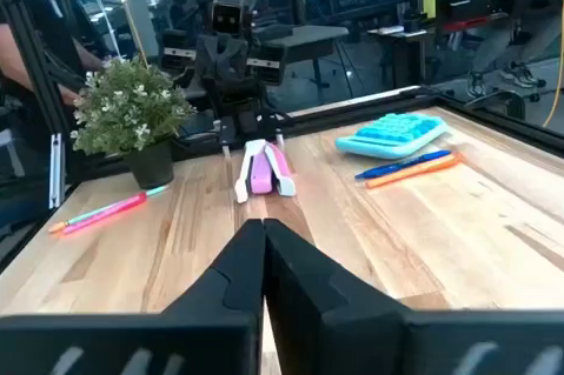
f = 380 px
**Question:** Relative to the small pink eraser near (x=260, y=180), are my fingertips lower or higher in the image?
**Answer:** Lower

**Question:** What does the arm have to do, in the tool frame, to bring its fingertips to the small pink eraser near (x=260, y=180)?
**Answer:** Right: 32 millimeters / down: 152 millimeters / forward: 403 millimeters

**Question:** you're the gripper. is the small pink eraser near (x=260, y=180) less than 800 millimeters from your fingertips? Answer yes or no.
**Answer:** Yes

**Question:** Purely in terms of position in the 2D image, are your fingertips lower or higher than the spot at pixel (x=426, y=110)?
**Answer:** Lower

